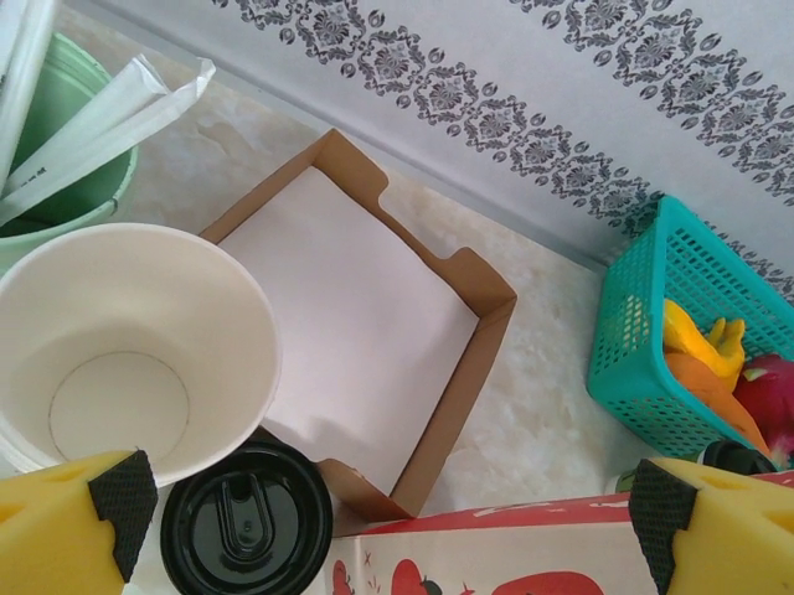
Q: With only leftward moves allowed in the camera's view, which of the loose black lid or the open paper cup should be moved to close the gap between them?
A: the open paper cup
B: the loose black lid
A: B
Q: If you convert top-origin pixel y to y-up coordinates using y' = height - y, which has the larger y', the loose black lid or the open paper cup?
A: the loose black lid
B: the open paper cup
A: B
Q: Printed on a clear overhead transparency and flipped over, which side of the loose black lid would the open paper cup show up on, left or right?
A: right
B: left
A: A
